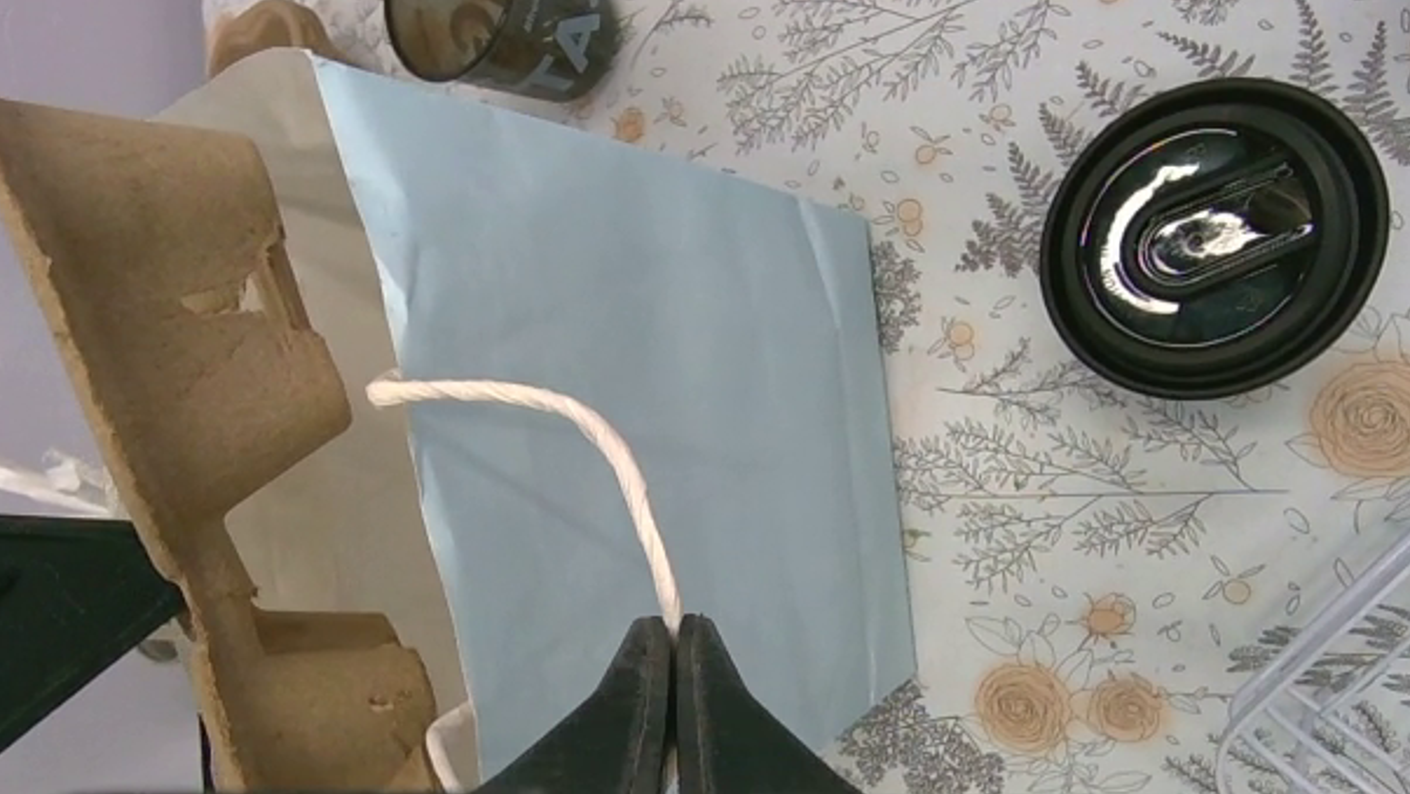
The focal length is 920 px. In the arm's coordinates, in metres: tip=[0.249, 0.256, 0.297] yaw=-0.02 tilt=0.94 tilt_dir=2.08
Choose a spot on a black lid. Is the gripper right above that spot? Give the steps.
Black lid: at (1212, 235)
Going straight down, the gripper lands at: (1073, 517)
Error right in the picture: about 0.056 m
Error up in the picture: about 0.089 m
Picture right, in the arm's axes = (cos(yaw), sin(yaw)) = (cos(-0.02), sin(-0.02)) = (1.000, -0.020)
Picture up, in the arm's axes = (-sin(yaw), cos(yaw)) = (0.020, 1.000)
Move = error right * picture right + error up * picture up = 0.056 * (1.000, -0.020) + 0.089 * (0.020, 1.000) = (0.058, 0.088) m
New position = tip + move = (0.249, 0.256) + (0.058, 0.088) = (0.307, 0.344) m
Length of the move = sqrt(0.058^2 + 0.088^2) = 0.105 m
Lined up (within 0.02 m)? 0.105 >= 0.02, so no
